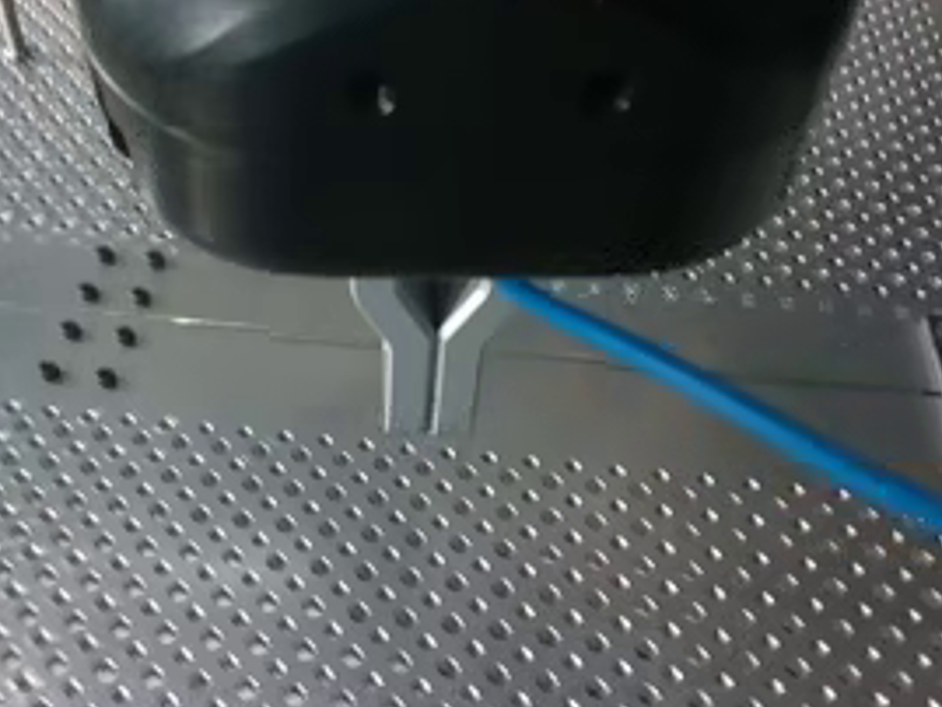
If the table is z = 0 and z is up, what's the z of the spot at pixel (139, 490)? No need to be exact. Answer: roughly 0.00 m
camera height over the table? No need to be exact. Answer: roughly 0.41 m
